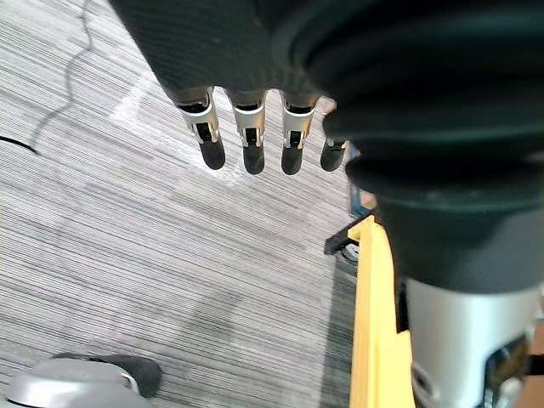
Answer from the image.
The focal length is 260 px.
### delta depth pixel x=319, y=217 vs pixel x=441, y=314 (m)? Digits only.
0.738

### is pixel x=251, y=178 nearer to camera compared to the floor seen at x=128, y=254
No.

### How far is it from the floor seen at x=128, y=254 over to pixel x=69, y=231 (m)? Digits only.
0.117

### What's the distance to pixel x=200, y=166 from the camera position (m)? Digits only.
0.698

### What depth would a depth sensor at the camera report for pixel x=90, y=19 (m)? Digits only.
0.772

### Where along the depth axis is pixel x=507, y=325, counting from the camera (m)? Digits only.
0.051

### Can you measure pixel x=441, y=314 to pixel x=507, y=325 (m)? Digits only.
0.011

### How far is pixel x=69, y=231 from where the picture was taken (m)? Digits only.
0.508

